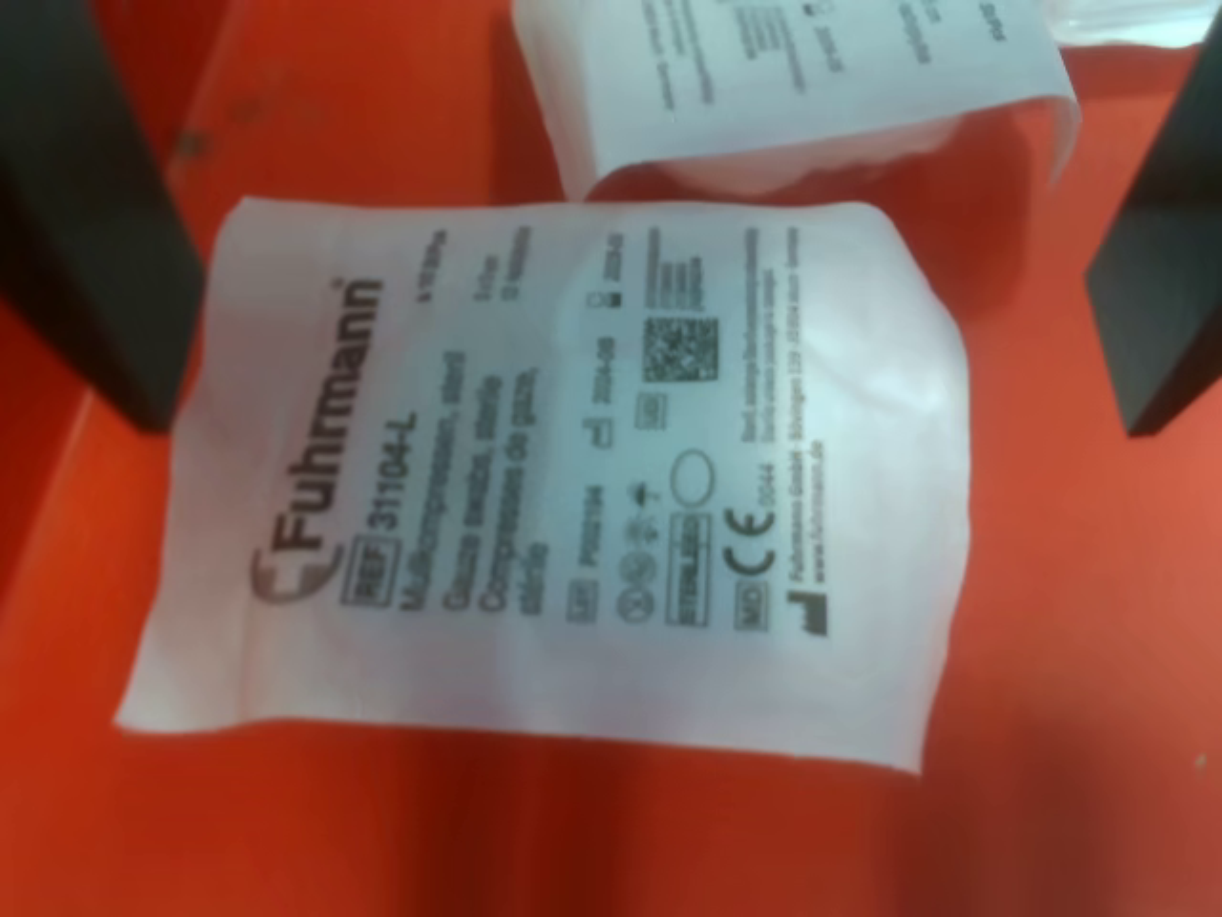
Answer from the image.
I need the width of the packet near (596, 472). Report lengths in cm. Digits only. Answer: 8.6
